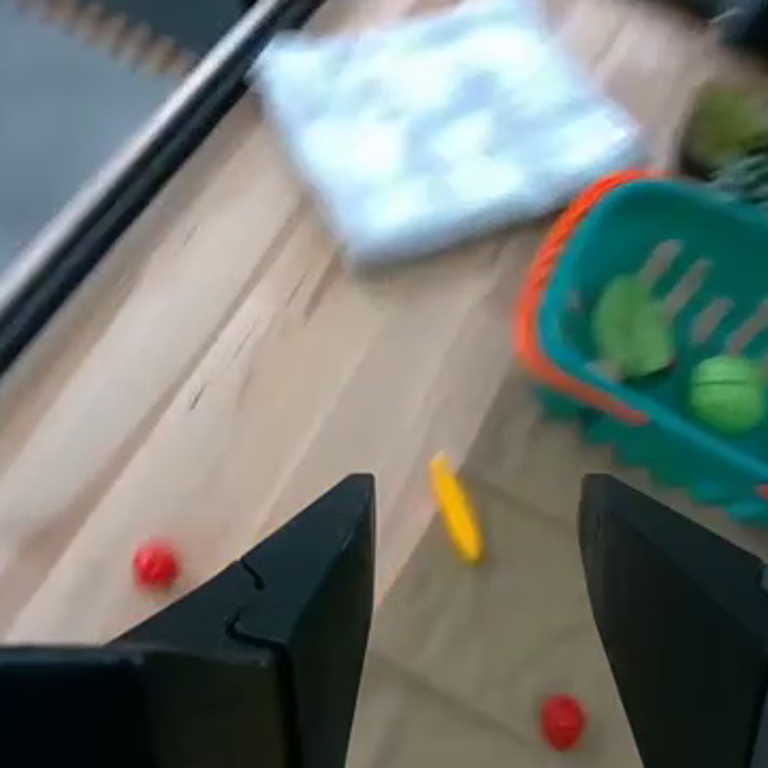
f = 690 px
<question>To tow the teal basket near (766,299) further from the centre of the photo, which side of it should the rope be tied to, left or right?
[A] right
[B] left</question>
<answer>A</answer>
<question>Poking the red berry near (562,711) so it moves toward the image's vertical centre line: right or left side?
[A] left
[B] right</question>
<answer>B</answer>
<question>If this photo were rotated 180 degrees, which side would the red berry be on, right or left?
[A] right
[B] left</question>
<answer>B</answer>
